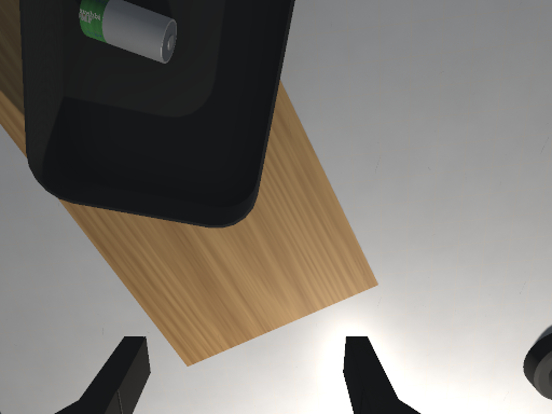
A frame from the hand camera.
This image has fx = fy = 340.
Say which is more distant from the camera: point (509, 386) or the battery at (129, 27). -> Point (509, 386) is the farther one.
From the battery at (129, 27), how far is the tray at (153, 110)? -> My estimate is 69 millimeters.
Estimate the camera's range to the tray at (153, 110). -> 299 millimeters.
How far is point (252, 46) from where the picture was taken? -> Maybe 283 millimeters.
